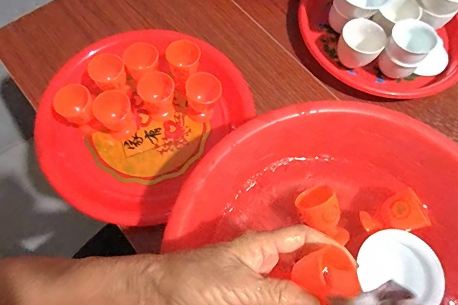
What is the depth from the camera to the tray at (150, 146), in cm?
42.7
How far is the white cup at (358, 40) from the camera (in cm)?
47.6
